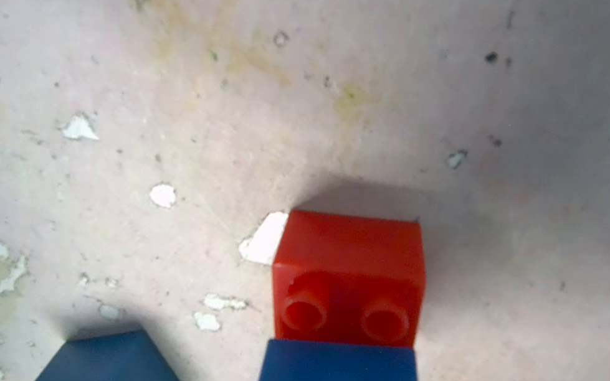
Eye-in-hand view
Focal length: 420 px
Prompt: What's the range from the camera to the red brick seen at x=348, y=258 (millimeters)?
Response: Approx. 88 millimeters

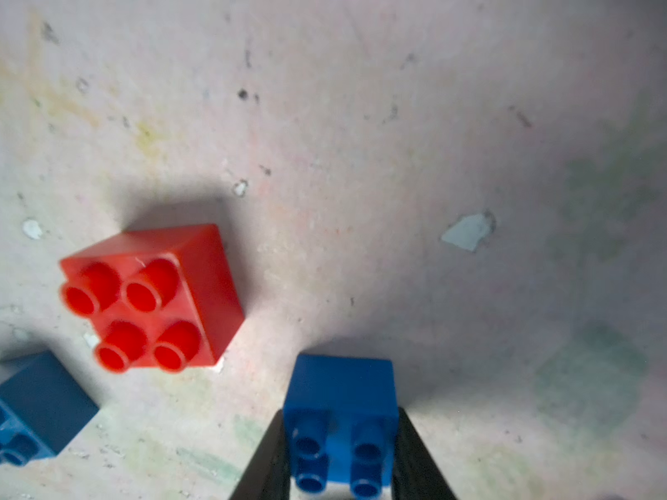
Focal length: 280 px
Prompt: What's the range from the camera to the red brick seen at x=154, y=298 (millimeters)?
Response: Approx. 69 millimeters

